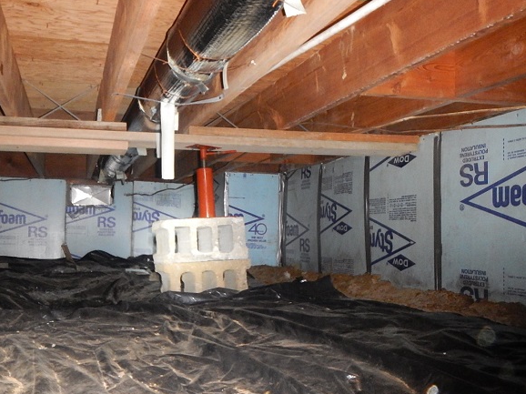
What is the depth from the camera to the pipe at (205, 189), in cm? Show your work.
Edges: (204, 167), (206, 218)
Physical size parallel to the image plane ≈ 23.6 cm
Apparent size = √((206 − 204)² + (218 − 167)²) = 51 px
Focal length ≈ 530 px
Depth = focal length × physical size ÷ apparent size = 530 × 23.6 ÷ 51 = 245.3 cm
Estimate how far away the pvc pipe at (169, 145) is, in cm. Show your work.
Edges: (168, 102), (168, 180)
Physical size parallel to the image plane ≈ 30.1 cm
Apparent size = 180 − 102 = 78 px
Depth = focal length × physical size ÷ apparent size = 530 × 30.1 ÷ 78 = 204.5 cm
